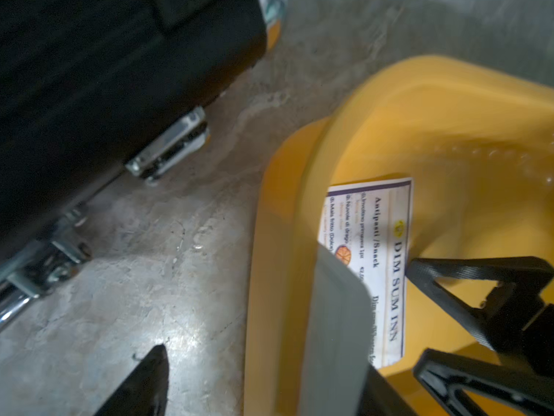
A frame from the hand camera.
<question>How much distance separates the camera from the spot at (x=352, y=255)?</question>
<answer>0.173 meters</answer>
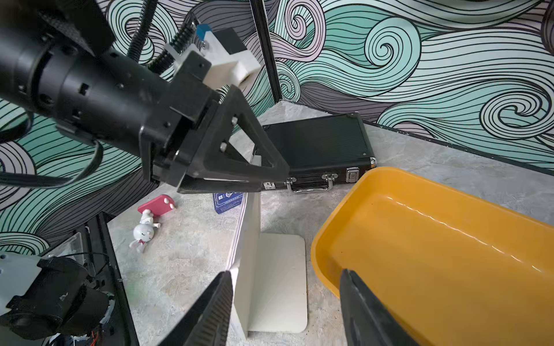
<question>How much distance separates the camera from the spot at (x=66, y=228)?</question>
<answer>0.518 meters</answer>
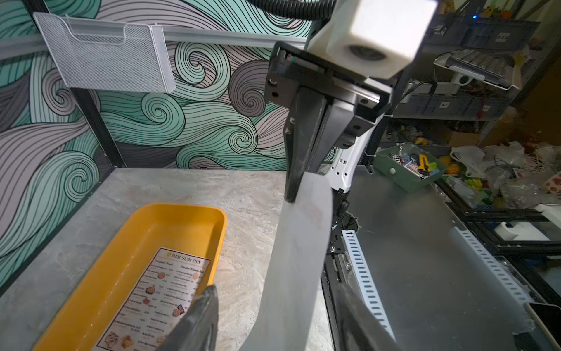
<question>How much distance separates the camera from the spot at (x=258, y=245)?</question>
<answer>0.534 meters</answer>
